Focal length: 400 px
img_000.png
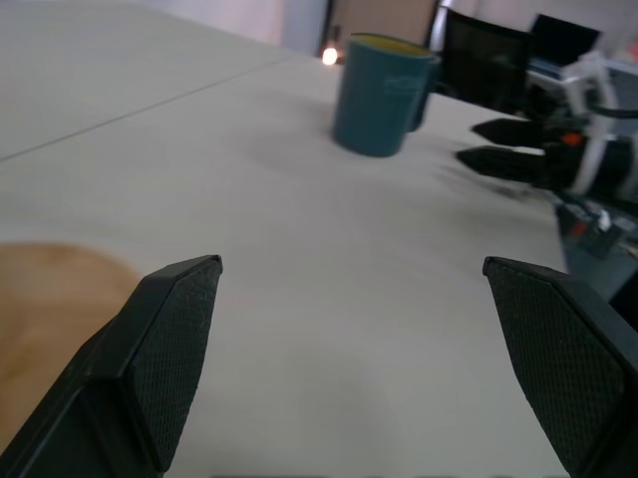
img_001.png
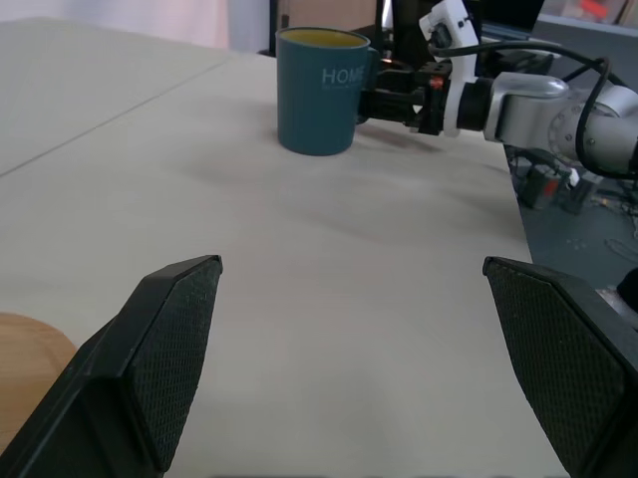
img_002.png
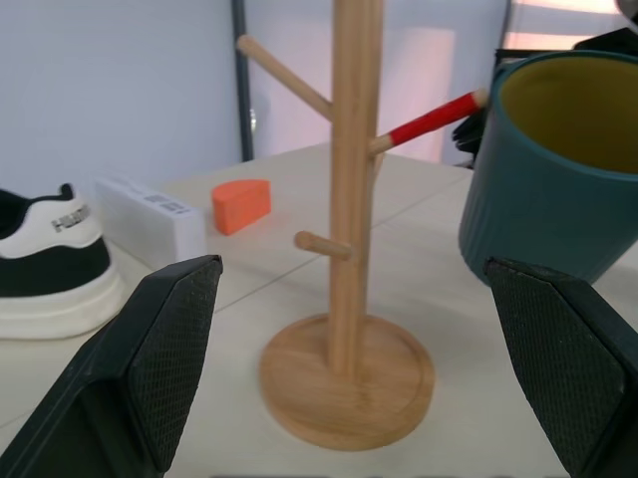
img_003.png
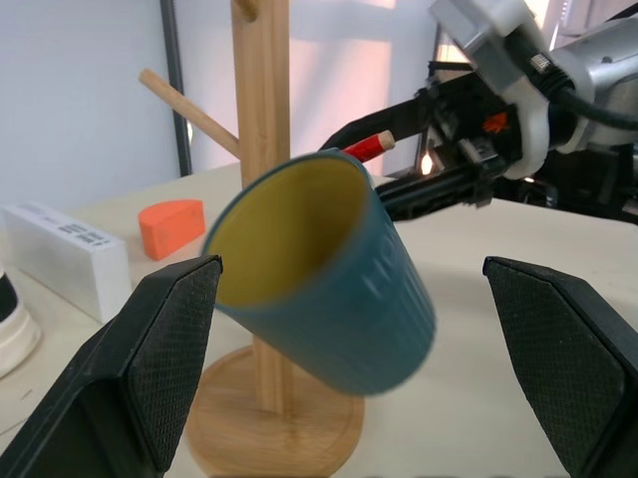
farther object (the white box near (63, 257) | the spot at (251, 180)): the white box near (63, 257)
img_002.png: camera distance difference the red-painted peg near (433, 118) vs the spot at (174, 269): 107 mm
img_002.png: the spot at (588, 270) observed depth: 181 mm
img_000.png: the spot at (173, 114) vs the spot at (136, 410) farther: the spot at (173, 114)
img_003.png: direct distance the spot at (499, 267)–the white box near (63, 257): 405 mm
